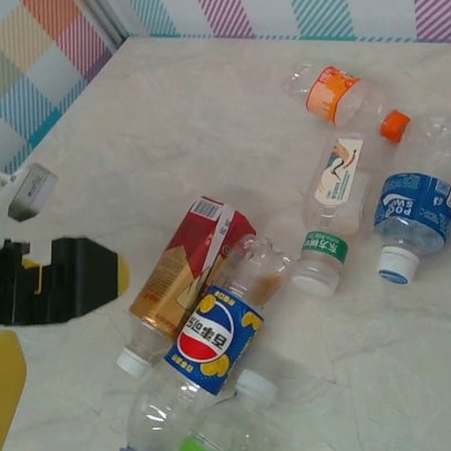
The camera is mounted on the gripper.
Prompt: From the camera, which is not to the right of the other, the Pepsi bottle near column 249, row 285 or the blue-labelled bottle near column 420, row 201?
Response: the Pepsi bottle

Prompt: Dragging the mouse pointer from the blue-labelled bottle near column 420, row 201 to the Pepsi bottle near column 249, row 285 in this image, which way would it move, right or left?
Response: left

